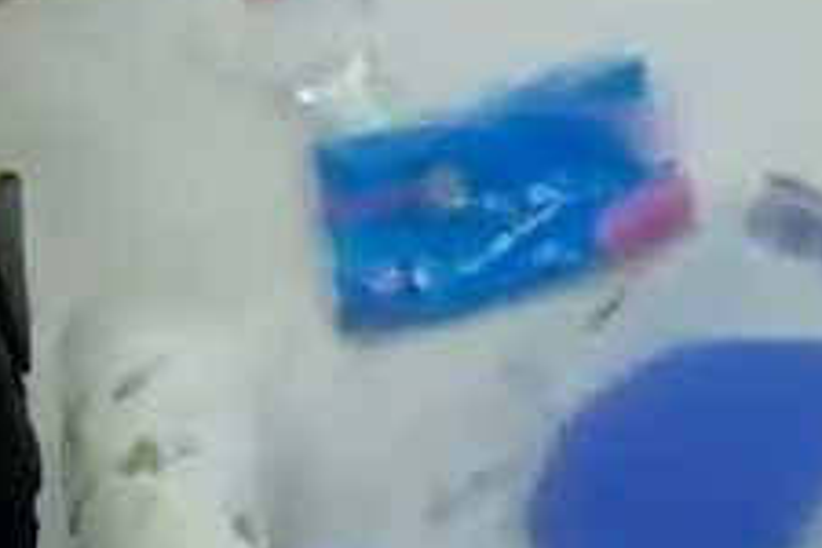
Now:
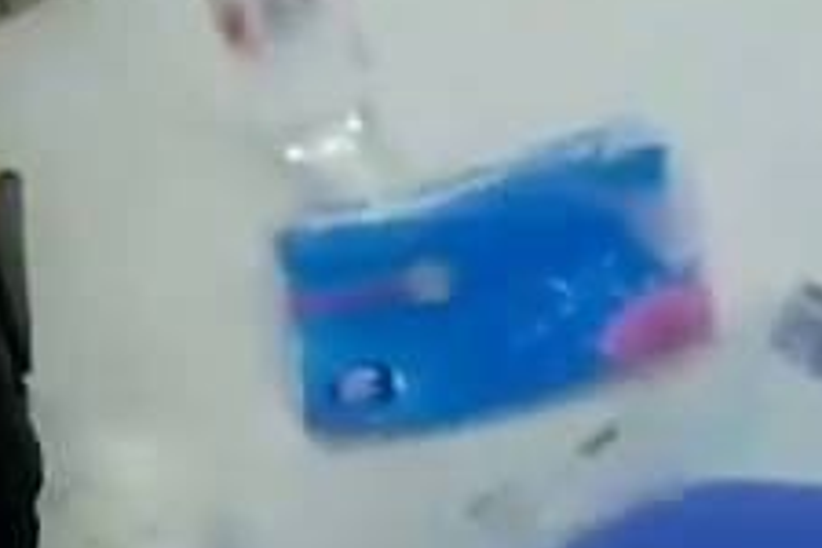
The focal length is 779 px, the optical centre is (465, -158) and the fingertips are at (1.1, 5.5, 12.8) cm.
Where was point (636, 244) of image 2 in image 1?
[622, 147]
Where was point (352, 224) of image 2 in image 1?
[376, 135]
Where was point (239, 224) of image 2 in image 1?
[261, 156]
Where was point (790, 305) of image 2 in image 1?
[762, 193]
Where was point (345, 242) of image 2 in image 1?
[369, 152]
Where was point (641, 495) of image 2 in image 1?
[646, 356]
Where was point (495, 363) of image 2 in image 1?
[506, 257]
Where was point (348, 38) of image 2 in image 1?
out of view
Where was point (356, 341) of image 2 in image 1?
[384, 239]
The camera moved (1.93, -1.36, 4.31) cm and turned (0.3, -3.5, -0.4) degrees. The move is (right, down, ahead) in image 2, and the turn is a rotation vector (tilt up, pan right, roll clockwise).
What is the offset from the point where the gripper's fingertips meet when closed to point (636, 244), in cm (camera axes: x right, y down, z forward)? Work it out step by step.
In image 1: (622, 147)
Lens distortion: too large to triangulate
Depth ≈ 21.7 cm
Right of the camera ≈ 5.4 cm
Down from the camera ≈ 12.6 cm
From the fingertips = (right, down, depth) - fingertips = (5.4, 12.6, 21.7) - (1.1, 5.5, 12.8) = (4.3, 7.1, 8.9) cm
Between the fingers? no
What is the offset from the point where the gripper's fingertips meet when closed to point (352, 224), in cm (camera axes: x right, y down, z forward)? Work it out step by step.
In image 1: (376, 135)
Lens distortion: too large to triangulate
Depth ≈ 22.2 cm
Right of the camera ≈ -3.5 cm
Down from the camera ≈ 12.0 cm
From the fingertips = (right, down, depth) - fingertips = (-3.5, 12.0, 22.2) - (1.1, 5.5, 12.8) = (-4.6, 6.5, 9.4) cm
Between the fingers? no
